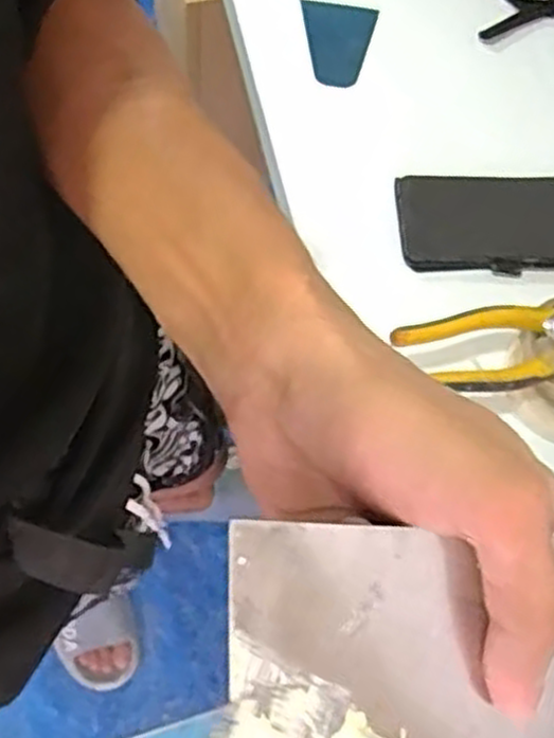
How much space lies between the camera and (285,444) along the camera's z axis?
23.2cm

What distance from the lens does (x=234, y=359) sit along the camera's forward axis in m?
0.245

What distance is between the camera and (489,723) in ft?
0.778

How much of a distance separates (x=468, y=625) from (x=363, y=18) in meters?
0.657

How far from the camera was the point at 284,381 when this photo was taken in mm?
229

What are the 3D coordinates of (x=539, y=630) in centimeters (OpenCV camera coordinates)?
(6.5, 6.3, 21.7)

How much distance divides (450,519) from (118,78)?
202 millimetres

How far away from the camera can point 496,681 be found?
224 mm

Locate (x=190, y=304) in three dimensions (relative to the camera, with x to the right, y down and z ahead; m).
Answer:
(-0.029, -0.022, 0.262)

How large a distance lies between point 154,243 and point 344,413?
0.336ft

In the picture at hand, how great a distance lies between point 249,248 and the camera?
246 mm

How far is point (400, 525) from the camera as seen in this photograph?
0.213m

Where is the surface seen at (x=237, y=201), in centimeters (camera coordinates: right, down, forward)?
(-1.3, -5.5, 25.7)

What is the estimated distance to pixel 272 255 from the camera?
24.0 centimetres

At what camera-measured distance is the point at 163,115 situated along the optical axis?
28.7cm

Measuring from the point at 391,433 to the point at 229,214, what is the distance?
9.2cm
